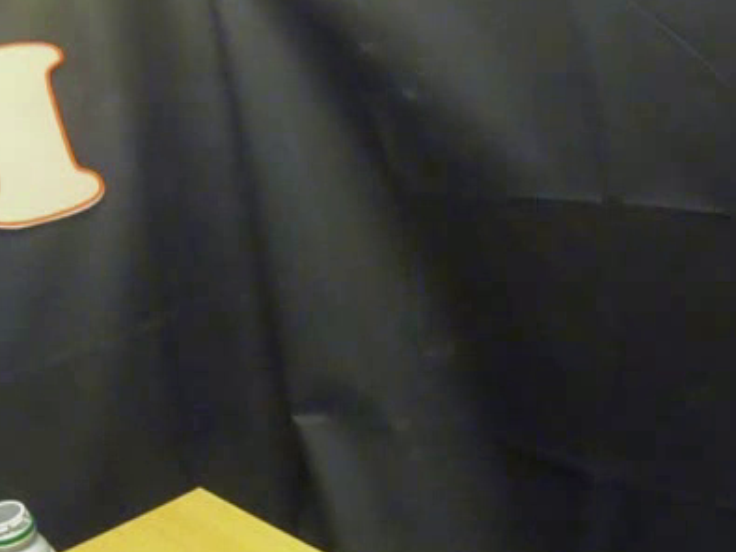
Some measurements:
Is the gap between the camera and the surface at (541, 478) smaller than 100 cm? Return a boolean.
True

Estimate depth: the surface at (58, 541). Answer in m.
Looks like 0.638 m.

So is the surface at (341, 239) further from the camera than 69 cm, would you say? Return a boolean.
True

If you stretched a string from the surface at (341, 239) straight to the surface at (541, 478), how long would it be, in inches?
17.8 in

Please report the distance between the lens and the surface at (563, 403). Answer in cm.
The camera is 72.0 cm from the surface at (563, 403).

